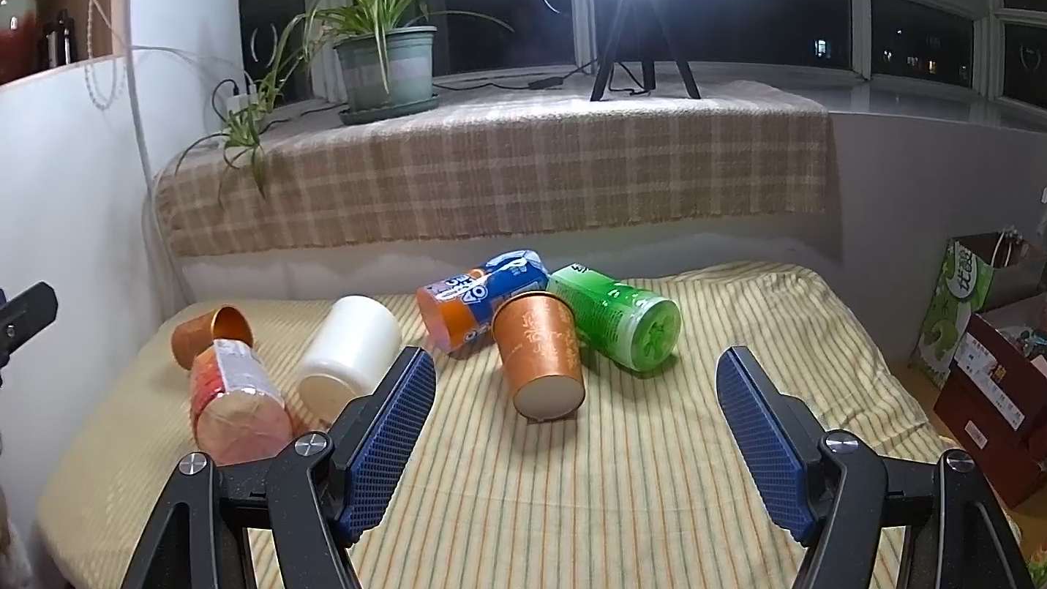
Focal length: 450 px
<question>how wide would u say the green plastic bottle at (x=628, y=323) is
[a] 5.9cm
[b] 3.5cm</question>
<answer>a</answer>
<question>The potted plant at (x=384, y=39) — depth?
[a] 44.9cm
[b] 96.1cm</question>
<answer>a</answer>
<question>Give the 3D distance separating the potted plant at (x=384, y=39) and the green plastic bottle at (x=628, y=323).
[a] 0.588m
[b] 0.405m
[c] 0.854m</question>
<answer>b</answer>
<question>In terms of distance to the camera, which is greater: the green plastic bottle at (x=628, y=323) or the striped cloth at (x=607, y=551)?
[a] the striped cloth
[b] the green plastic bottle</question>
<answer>b</answer>
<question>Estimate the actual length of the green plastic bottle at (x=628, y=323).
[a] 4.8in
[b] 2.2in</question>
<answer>a</answer>
